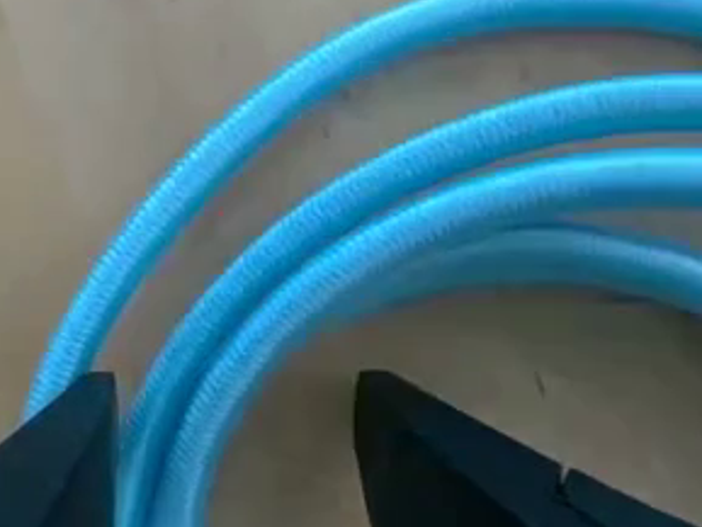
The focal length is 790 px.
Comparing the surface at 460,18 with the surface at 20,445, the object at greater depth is the surface at 460,18.
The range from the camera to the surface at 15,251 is 11.6 cm.
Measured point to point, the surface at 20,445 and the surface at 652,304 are 8.1 cm apart.
